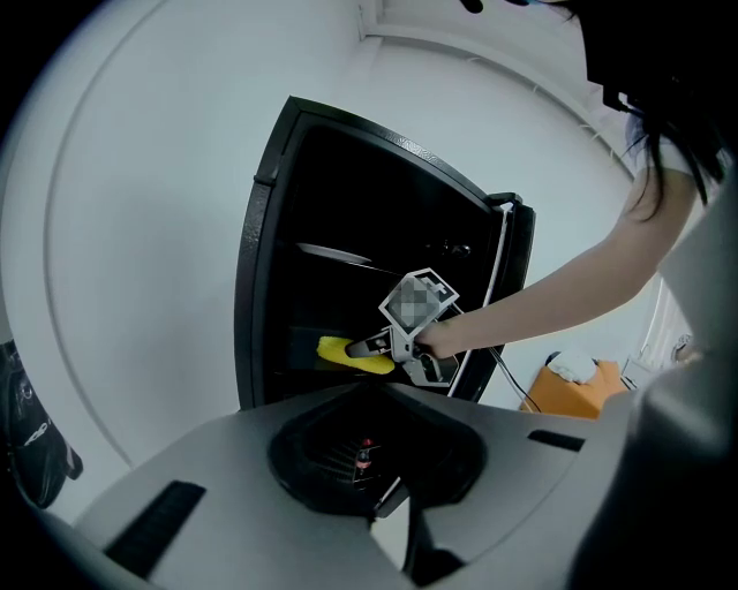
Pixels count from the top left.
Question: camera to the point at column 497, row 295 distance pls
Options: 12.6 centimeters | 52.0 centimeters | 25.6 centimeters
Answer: 25.6 centimeters

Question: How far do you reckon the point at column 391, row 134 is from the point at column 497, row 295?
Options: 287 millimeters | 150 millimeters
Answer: 287 millimeters

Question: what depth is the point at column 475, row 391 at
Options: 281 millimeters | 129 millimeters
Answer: 281 millimeters

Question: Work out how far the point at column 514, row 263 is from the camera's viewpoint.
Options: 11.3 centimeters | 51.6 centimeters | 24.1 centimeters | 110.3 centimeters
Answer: 24.1 centimeters

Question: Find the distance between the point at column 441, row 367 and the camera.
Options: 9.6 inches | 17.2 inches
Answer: 9.6 inches

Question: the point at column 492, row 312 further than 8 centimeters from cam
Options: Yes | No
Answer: Yes

